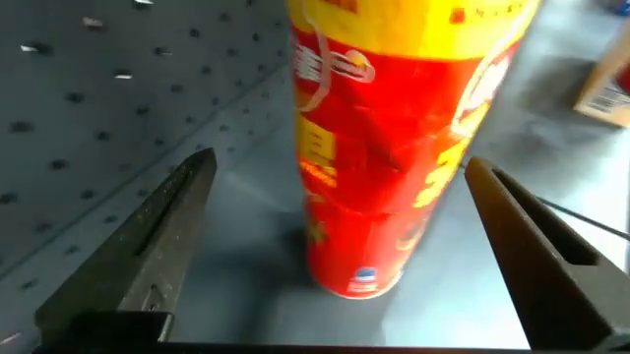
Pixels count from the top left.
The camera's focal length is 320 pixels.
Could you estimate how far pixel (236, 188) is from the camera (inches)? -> approx. 10.0 in
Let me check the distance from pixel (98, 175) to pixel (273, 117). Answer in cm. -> approx. 14.5 cm
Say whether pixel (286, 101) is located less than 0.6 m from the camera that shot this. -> yes
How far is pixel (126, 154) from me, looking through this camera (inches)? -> approx. 7.1 in
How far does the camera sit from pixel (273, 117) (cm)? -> approx. 28.2 cm
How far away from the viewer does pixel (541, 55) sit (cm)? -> approx. 37.0 cm
